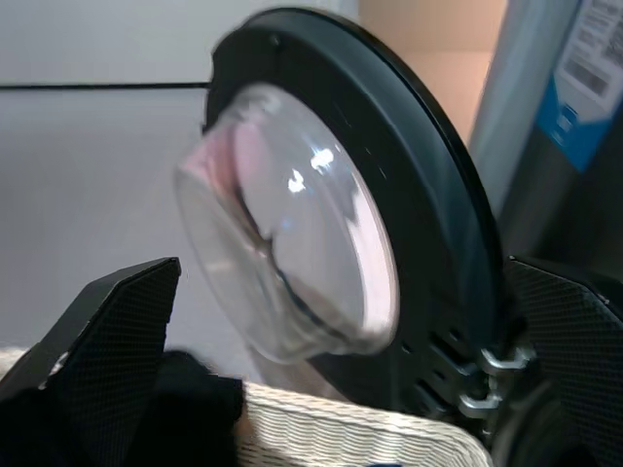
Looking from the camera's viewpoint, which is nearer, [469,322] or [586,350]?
[586,350]

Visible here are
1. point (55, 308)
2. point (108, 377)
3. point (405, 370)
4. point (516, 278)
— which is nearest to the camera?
point (108, 377)

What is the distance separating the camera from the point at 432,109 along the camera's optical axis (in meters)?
0.227

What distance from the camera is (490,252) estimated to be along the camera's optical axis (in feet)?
0.778

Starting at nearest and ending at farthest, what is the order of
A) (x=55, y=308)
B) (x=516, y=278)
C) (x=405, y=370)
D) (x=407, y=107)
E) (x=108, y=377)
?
(x=108, y=377)
(x=516, y=278)
(x=407, y=107)
(x=405, y=370)
(x=55, y=308)

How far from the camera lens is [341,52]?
0.245 meters

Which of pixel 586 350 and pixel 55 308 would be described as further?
pixel 55 308

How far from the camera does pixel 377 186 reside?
0.259 m

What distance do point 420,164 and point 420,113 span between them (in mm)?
31

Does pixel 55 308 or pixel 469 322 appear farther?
pixel 55 308

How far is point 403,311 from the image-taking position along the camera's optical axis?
0.290 m

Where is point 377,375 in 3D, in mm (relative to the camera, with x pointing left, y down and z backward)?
(-62, 131, -349)

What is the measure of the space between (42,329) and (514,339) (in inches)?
38.24

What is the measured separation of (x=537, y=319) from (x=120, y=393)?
0.098 metres

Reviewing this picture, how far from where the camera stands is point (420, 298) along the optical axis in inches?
10.58

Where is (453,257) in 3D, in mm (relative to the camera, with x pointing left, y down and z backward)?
(-89, 15, -236)

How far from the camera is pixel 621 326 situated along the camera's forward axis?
0.071 metres

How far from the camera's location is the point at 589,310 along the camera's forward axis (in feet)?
0.255

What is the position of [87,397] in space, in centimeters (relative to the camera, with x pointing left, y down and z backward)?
(3.8, 2.8, -6.5)

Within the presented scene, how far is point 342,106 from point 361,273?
4.84 inches

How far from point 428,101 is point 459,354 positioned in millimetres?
168

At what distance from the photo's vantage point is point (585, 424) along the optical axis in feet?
0.271

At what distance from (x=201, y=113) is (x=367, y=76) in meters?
1.572
